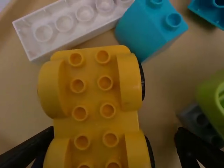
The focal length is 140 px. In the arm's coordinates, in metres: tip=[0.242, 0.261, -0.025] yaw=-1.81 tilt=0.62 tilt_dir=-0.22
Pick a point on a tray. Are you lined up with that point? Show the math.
Tray: pixel (164, 84)
Going straight down, the gripper lands at: (115, 134)
Gap right in the picture ≈ 0.037 m
Gap up in the picture ≈ 0.037 m
Picture right, in the arm's axes = (cos(yaw), sin(yaw)) = (cos(-1.81), sin(-1.81)) = (-0.237, -0.972)
Picture up, in the arm's axes = (-sin(yaw), cos(yaw)) = (0.972, -0.237)
Move = gap right × picture right + gap up × picture up = 0.037 × (-0.237, -0.972) + 0.037 × (0.972, -0.237) = (0.027, -0.045) m
New position = tip + move = (0.242, 0.261) + (0.027, -0.045) = (0.269, 0.216) m
Distance to move = √(0.027² + (-0.045)²) = 0.052 m
Lined up (within 0.02 m)? 0.052 ≥ 0.02, so no
